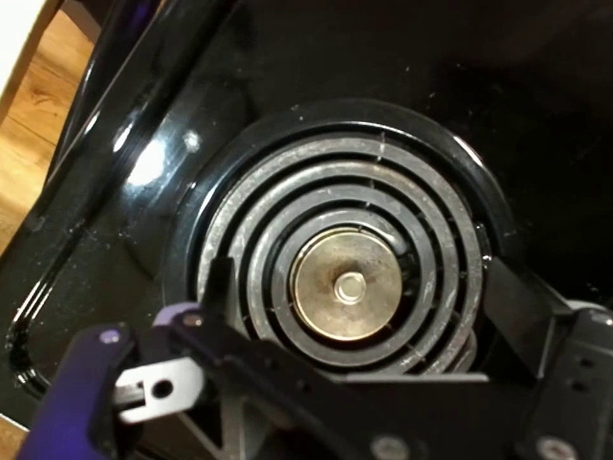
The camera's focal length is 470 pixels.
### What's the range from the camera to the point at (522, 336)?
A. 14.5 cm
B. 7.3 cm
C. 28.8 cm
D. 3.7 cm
A

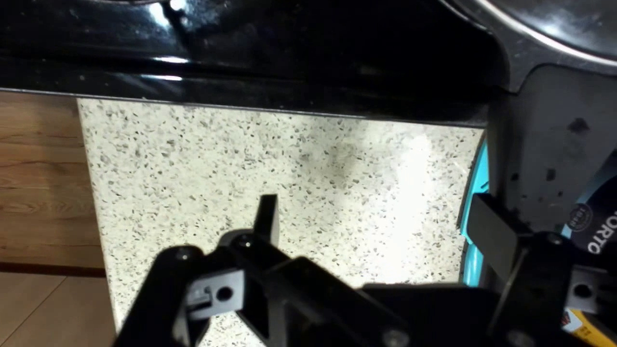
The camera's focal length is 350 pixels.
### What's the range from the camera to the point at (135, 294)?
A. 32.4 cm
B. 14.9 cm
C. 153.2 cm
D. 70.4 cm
A

